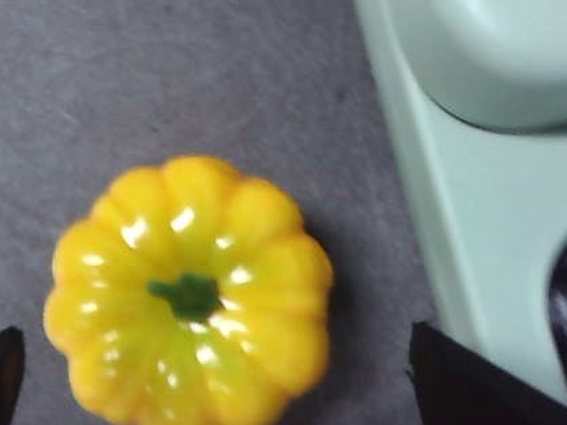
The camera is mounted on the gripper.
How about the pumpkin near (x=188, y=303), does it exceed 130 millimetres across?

nope

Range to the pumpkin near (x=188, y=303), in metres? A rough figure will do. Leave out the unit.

0.16

